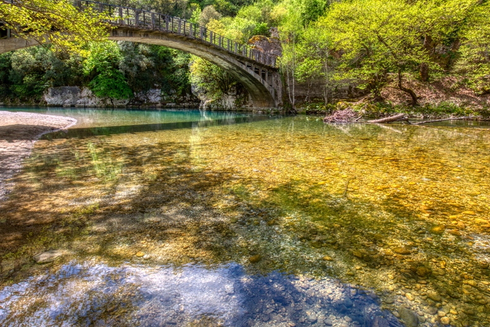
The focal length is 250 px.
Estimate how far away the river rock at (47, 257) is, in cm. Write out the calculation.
Opposite edges: (33, 259), (63, 252)
Real span ≈ 26.8 cm
Span in the image = √((63 - 33)² + (259 - 252)²) = 31 px
Depth = focal length · real span / span in the image = 250 · 26.8 / 31 = 216.1 cm
